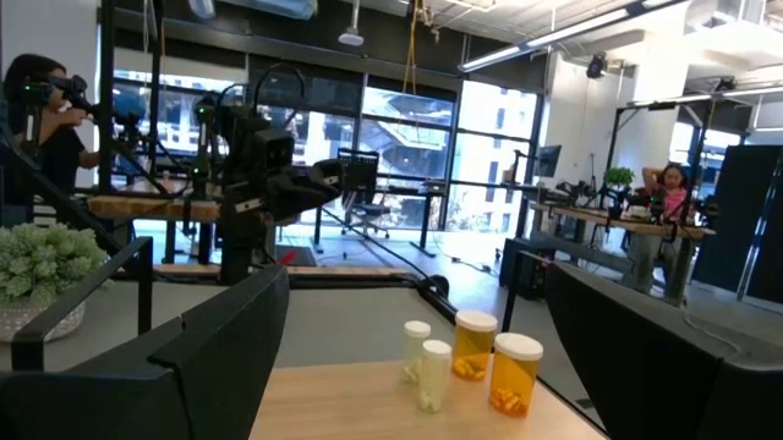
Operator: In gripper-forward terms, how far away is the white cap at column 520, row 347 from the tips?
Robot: In the gripper's forward direction, the gap from the tips to the white cap at column 520, row 347 measures 21.7 centimetres.
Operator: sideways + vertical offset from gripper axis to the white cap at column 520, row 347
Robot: Aligning the claw with the white cap at column 520, row 347 in the gripper frame takes 11.4 centimetres right and 19.3 centimetres down.
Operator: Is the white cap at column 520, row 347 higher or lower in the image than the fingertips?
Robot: In the image, the white cap at column 520, row 347 appears lower than the fingertips.
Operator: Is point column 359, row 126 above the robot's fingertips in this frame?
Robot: Yes.
